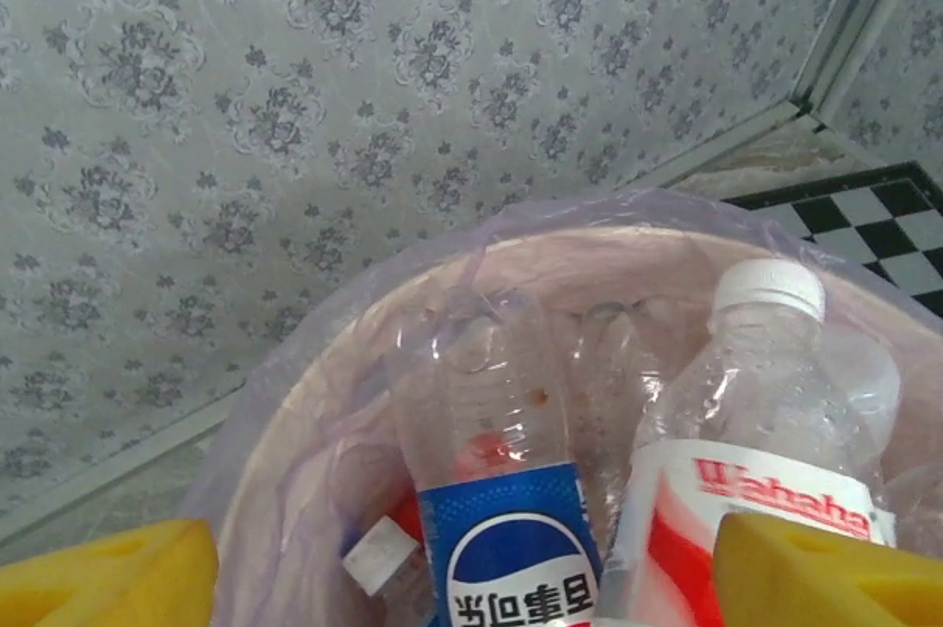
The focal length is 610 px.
**Question:** To check whether a tray fits between them, you run a ruler from the white-capped red-label bottle at (757, 461) toward the blue-label bottle at (502, 461). Which way in the picture does it point, right or left?
**Answer:** left

**Question:** With the camera looking straight north, which compass direction, east or west, leads from the blue-label bottle at (502, 461) toward the white-capped red-label bottle at (757, 461)?
**Answer:** east

